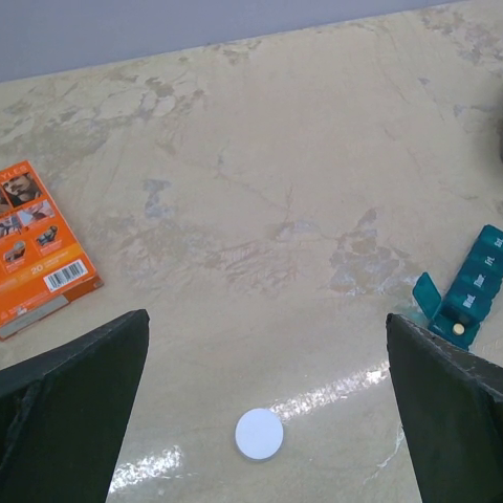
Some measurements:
(1) The white round cap at <259, 432> is how far from the camera? Report lengths in m.
Solution: The white round cap at <259, 432> sits about 0.326 m away.
(2) For alignment with the white round cap at <259, 432>, would you move the gripper left or right?
Solution: Hmm, left.
(3) How far to the left or right of where the gripper is pointing is the teal pill-organiser strip at <476, 285>? Report lengths in m.
Solution: From here, 0.192 m right.
(4) How far is the teal pill-organiser strip at <476, 285> beyond where the jaws currently end, along the gripper axis? Report lengths in m.
Solution: Looks like 0.159 m.
